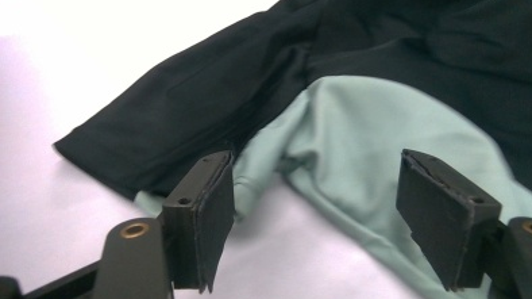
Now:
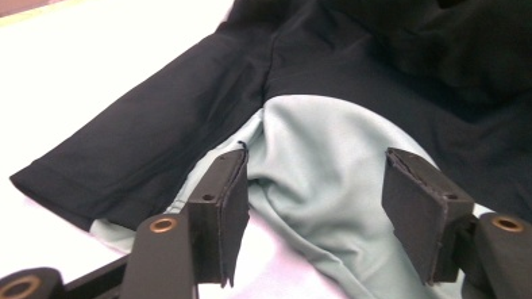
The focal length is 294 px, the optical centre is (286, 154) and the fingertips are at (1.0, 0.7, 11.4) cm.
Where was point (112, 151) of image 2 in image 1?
[153, 124]
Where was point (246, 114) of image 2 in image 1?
[291, 94]
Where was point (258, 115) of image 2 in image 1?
[303, 96]
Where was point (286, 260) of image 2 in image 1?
[338, 243]
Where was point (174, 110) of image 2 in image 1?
[215, 87]
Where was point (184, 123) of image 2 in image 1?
[225, 101]
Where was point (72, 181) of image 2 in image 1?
[114, 153]
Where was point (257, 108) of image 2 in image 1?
[301, 90]
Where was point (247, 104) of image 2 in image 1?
[291, 85]
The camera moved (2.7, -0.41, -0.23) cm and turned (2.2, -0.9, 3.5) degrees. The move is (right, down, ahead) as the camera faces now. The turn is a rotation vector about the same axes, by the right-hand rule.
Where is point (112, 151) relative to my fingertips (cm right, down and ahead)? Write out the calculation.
Same point in image 1: (153, 124)
Lens distortion: small
With the camera's turn undone = (153, 124) rotated by (-2.2, 0.9, -3.5) degrees = (158, 143)
Shift in x = 158 - 112 = 46 px
Pixels from centre = 158 - 286 = -128 px
Depth = (focal length * move right - pixels from centre * move ahead) / shift = (294 * 2.7 - (-128) * (-0.23)) / 46 = (793.8 - 29.44) / 46 = 764.36 / 46 = 16.6 cm
Right of the camera = (x - centre x) * depth / focal length = (112 - 286) * 16.6 / 294 = -9.8 cm
Down from the camera = (y - centre y) * depth / focal length = (151 - 154) * 16.6 / 294 = -0.2 cm
Offset = (right, down, depth) - fingertips = (-9.8, -0.2, 16.6) - (1.0, 0.7, 11.4) = (-10.8, -0.9, 5.2) cm
Between the fingers? no
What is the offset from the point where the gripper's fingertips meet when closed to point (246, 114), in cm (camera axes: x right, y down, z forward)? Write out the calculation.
Same point in image 1: (291, 94)
Lens distortion: small
With the camera's turn undone = (291, 94) rotated by (-2.2, 0.9, -3.5) degrees = (292, 105)
Shift in x = 292 - 246 = 46 px
Pixels from centre = 292 - 286 = 6 px
Depth = (focal length * move right - pixels from centre * move ahead) / shift = (294 * 2.7 - 6 * (-0.23)) / 46 = (793.8 - (-1.38)) / 46 = 795.18 / 46 = 17.3 cm
Right of the camera = (x - centre x) * depth / focal length = (246 - 286) * 17.3 / 294 = -2.4 cm
Down from the camera = (y - centre y) * depth / focal length = (114 - 154) * 17.3 / 294 = -2.4 cm
Offset = (right, down, depth) - fingertips = (-2.4, -2.4, 17.3) - (1.0, 0.7, 11.4) = (-3.4, -3.1, 5.9) cm
Between the fingers? no
